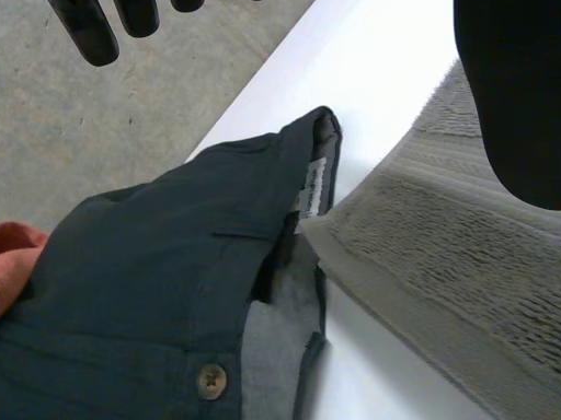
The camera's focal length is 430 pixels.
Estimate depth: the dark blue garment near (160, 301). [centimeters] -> Approximately 26.3 cm.
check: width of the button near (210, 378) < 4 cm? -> Yes.
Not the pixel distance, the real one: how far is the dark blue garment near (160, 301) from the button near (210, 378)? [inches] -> About 2.3 in, straight-line.
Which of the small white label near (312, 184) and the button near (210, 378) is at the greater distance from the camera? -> The small white label, I'd say.
